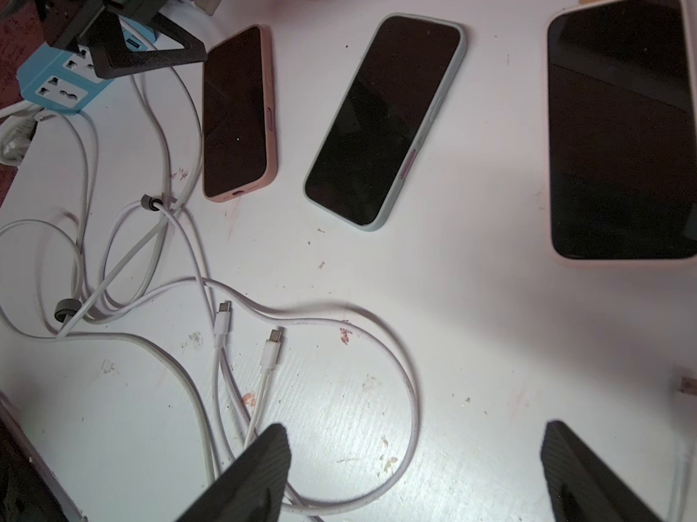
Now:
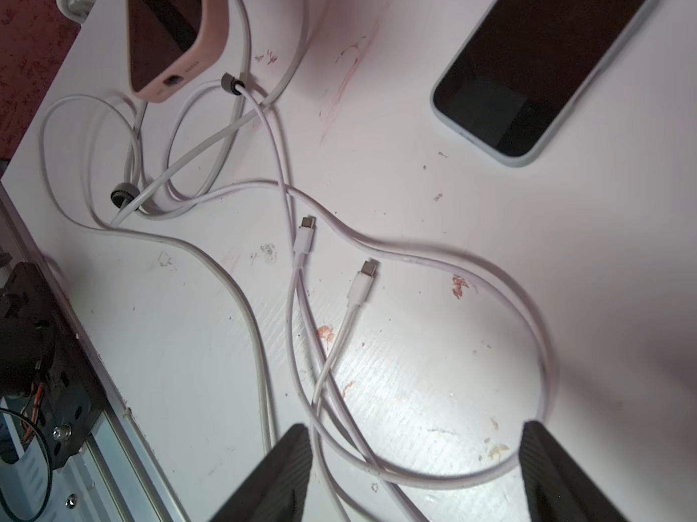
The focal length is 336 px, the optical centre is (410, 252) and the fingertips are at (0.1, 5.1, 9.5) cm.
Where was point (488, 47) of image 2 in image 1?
[337, 144]
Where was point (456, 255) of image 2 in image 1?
[341, 309]
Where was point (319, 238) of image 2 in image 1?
[235, 318]
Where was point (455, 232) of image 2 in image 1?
[337, 291]
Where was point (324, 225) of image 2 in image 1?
[237, 306]
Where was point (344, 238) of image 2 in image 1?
[253, 314]
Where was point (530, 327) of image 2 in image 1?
[396, 357]
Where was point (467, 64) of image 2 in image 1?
[325, 158]
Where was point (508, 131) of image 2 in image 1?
[359, 204]
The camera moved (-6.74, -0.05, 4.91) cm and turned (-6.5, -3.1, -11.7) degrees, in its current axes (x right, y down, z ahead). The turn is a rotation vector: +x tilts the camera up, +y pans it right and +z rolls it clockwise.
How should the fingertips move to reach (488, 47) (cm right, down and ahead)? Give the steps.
In image 1: (337, 144)
Lens distortion: small
With the camera's turn undone = (337, 144) rotated by (6.5, 3.1, 11.7) degrees = (381, 90)
Shift in x = 381 - 488 = -107 px
Pixels from centre = 381 - 410 = -29 px
Depth = (focal length * move right - pixels from centre * move ahead) / shift = (336 * (-6.74) - (-29) * 4.91) / (-107) = (-2264.64 - (-142.39)) / (-107) = -2122.25 / (-107) = 19.8 cm
Right of the camera ~ 4.6 cm
Down from the camera ~ -11.3 cm
From the fingertips = (right, down, depth) - fingertips = (4.6, -11.3, 19.8) - (0.1, 5.1, 9.5) = (4.5, -16.4, 10.3) cm
Between the fingers? no
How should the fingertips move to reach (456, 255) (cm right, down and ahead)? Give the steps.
In image 1: (341, 309)
Lens distortion: small
With the camera's turn undone = (341, 309) rotated by (6.5, 3.1, 11.7) degrees = (354, 257)
Shift in x = 354 - 456 = -102 px
Pixels from centre = 354 - 410 = -56 px
Depth = (focal length * move right - pixels from centre * move ahead) / shift = (336 * (-6.74) - (-56) * 4.91) / (-102) = (-2264.64 - (-274.96)) / (-102) = -1989.68 / (-102) = 19.5 cm
Right of the camera = (x - centre x) * depth / focal length = (456 - 410) * 19.5 / 336 = 2.7 cm
Down from the camera = (y - centre y) * depth / focal length = (255 - 252) * 19.5 / 336 = 0.2 cm
From the fingertips = (right, down, depth) - fingertips = (2.7, 0.2, 19.5) - (0.1, 5.1, 9.5) = (2.6, -4.9, 10.0) cm
Between the fingers? no
